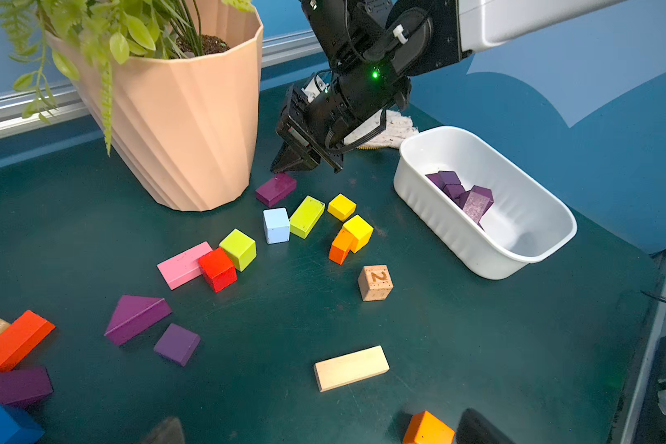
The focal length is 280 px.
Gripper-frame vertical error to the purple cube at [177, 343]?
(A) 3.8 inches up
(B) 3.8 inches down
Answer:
B
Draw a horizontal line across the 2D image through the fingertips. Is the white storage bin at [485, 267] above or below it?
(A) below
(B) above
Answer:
B
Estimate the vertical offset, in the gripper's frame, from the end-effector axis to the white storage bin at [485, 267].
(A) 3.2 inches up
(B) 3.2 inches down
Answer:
B
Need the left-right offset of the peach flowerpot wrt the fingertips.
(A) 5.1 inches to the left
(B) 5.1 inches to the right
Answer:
A
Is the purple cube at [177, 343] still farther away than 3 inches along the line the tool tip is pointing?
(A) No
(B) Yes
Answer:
B
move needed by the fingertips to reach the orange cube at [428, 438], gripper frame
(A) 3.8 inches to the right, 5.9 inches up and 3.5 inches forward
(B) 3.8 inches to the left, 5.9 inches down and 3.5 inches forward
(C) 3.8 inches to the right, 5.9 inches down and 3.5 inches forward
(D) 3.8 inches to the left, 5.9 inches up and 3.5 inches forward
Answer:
C
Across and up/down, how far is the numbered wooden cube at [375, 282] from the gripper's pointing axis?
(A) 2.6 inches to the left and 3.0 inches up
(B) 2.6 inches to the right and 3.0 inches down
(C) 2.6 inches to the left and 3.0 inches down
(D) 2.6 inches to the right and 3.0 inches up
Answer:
B
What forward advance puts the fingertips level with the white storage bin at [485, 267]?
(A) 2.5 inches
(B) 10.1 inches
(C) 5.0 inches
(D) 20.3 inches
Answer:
B
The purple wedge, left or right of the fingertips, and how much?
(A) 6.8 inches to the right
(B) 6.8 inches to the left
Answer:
B
